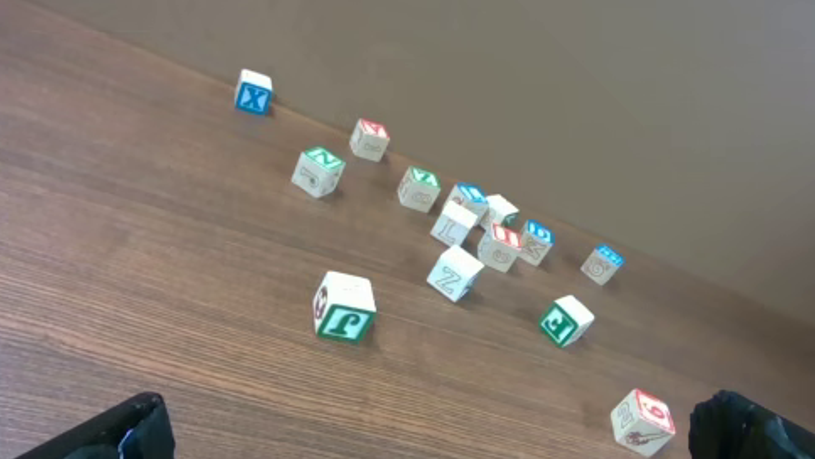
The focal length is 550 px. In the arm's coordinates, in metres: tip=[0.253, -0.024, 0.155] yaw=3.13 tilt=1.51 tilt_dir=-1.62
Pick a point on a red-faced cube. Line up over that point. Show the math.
Red-faced cube: at (498, 245)
Spot straight below the gripper: below the picture
Gap right in the picture ≈ 0.132 m
Gap up in the picture ≈ 0.363 m
Picture right, in the arm's axes = (cos(yaw), sin(yaw)) = (cos(3.13), sin(3.13)) = (-1.000, 0.012)
Picture up, in the arm's axes = (-sin(yaw), cos(yaw)) = (-0.012, -1.000)
Move = gap right × picture right + gap up × picture up = 0.132 × (-1.000, 0.012) + 0.363 × (-0.012, -1.000) = (-0.136, -0.361) m
Goal = tip + move = (0.253, -0.024) + (-0.136, -0.361) = (0.117, -0.385) m
Length of the move = √((-0.136)² + (-0.361)²) = 0.386 m
Lined up before the move (within 0.02 m)? 0.386 ≥ 0.02, so no
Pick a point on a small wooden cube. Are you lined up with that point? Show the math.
Small wooden cube: at (645, 429)
Spot straight below the gripper: below the picture
Gap right in the picture ≈ 0.236 m
Gap up in the picture ≈ 0.196 m
Picture right, in the arm's axes = (cos(yaw), sin(yaw)) = (cos(3.13), sin(3.13)) = (-1.000, 0.012)
Picture up, in the arm's axes = (-sin(yaw), cos(yaw)) = (-0.012, -1.000)
Move = gap right × picture right + gap up × picture up = 0.236 × (-1.000, 0.012) + 0.196 × (-0.012, -1.000) = (-0.238, -0.193) m
Goal = tip + move = (0.253, -0.024) + (-0.238, -0.193) = (0.015, -0.217) m
Length of the move = √((-0.238)² + (-0.193)²) = 0.306 m
Lined up (within 0.02 m)? 0.306 ≥ 0.02, so no
